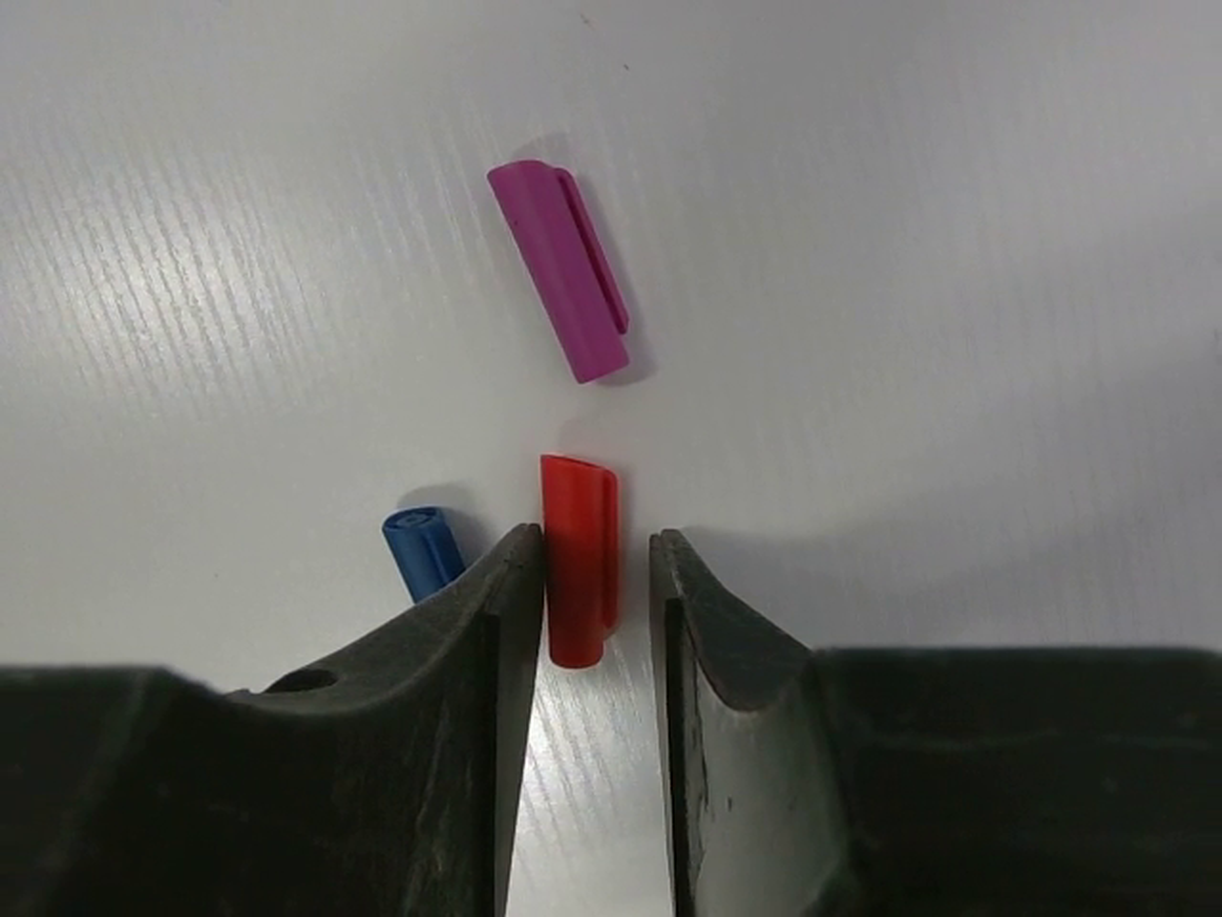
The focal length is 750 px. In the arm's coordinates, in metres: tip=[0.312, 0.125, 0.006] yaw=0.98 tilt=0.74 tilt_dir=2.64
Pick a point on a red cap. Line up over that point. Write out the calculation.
Red cap: at (579, 488)
Going straight down, the gripper lands at: (609, 537)
Error right in the image ≈ -0.005 m
Error up in the image ≈ 0.011 m
Image right, in the arm's axes = (cos(yaw), sin(yaw)) = (cos(0.98), sin(0.98)) = (0.557, 0.830)
Image up, in the arm's axes = (-sin(yaw), cos(yaw)) = (-0.830, 0.557)
Move = error right * image right + error up * image up = -0.005 * (0.557, 0.830) + 0.011 * (-0.830, 0.557) = (-0.012, 0.002) m
Goal = tip + move = (0.312, 0.125) + (-0.012, 0.002) = (0.300, 0.127) m
Length of the move = sqrt((-0.012)^2 + 0.002^2) = 0.012 m
Lined up before the move (within 0.02 m)? 0.012 < 0.02, so yes
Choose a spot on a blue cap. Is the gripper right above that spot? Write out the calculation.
Blue cap: at (417, 533)
Going straight down, the gripper lands at: (609, 537)
Error right in the image ≈ -0.036 m
Error up in the image ≈ 0.002 m
Image right, in the arm's axes = (cos(yaw), sin(yaw)) = (cos(0.98), sin(0.98)) = (0.557, 0.830)
Image up, in the arm's axes = (-sin(yaw), cos(yaw)) = (-0.830, 0.557)
Move = error right * image right + error up * image up = -0.036 * (0.557, 0.830) + 0.002 * (-0.830, 0.557) = (-0.022, -0.029) m
Goal = tip + move = (0.312, 0.125) + (-0.022, -0.029) = (0.290, 0.096) m
Length of the move = sqrt((-0.022)^2 + (-0.029)^2) = 0.036 m
Lined up (within 0.02 m)? 0.036 >= 0.02, so no
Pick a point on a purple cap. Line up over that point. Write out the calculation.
Purple cap: at (537, 191)
Going straight down, the gripper lands at: (609, 537)
Error right in the image ≈ -0.012 m
Error up in the image ≈ 0.065 m
Image right, in the arm's axes = (cos(yaw), sin(yaw)) = (cos(0.98), sin(0.98)) = (0.557, 0.830)
Image up, in the arm's axes = (-sin(yaw), cos(yaw)) = (-0.830, 0.557)
Move = error right * image right + error up * image up = -0.012 * (0.557, 0.830) + 0.065 * (-0.830, 0.557) = (-0.061, 0.026) m
Goal = tip + move = (0.312, 0.125) + (-0.061, 0.026) = (0.251, 0.151) m
Length of the move = sqrt((-0.061)^2 + 0.026^2) = 0.066 m
Lined up before the move (within 0.02 m)? 0.066 >= 0.02, so no
